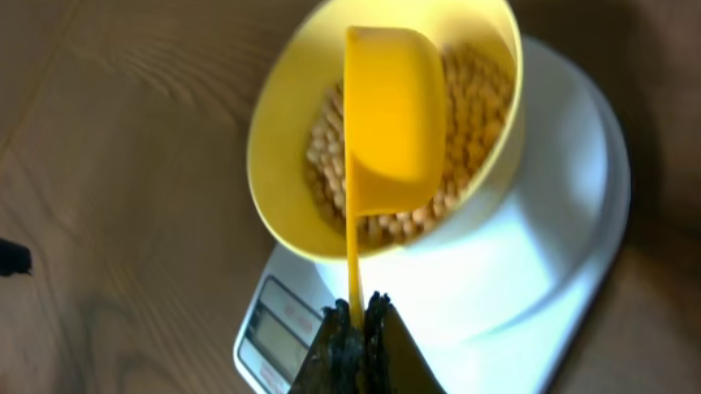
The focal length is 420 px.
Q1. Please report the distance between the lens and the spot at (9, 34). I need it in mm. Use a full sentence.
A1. Relative to the camera, the spot at (9, 34) sits at a depth of 659 millimeters.

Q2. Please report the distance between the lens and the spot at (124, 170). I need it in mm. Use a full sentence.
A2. Relative to the camera, the spot at (124, 170) sits at a depth of 434 millimeters.

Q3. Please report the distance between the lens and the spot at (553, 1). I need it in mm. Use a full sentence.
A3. Relative to the camera, the spot at (553, 1) sits at a depth of 213 millimeters.

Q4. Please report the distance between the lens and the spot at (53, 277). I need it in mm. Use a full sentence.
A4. Relative to the camera, the spot at (53, 277) sits at a depth of 458 millimeters.

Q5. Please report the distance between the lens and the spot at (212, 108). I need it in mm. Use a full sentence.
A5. Relative to the camera, the spot at (212, 108) sits at a depth of 370 millimeters.

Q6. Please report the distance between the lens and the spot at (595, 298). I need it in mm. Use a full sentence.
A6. Relative to the camera, the spot at (595, 298) sits at a depth of 167 millimeters.

